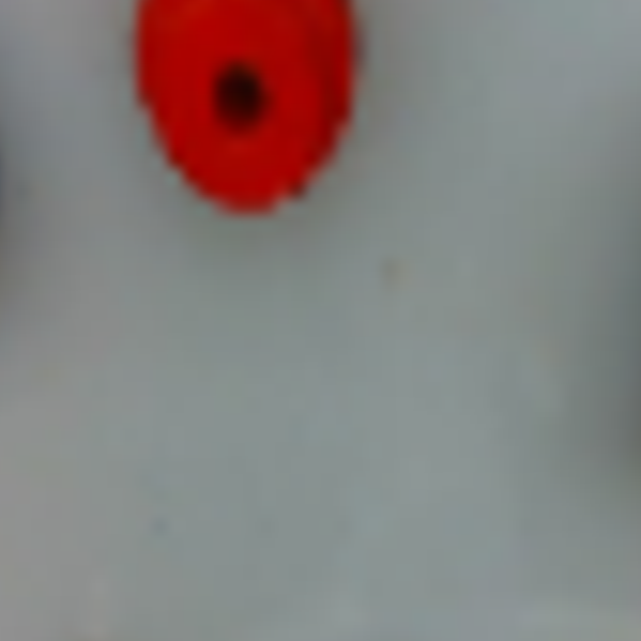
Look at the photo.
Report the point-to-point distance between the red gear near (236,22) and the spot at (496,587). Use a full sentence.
The 3D distance between the red gear near (236,22) and the spot at (496,587) comes to 6.5 in.
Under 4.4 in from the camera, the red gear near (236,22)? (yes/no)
no
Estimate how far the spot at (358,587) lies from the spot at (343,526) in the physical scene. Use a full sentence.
The Euclidean distance from the spot at (343,526) to the spot at (358,587) measures 0.8 in.
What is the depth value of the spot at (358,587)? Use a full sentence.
From the viewpoint of this photo, the spot at (358,587) is 12.4 in away.
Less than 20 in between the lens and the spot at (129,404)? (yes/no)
yes
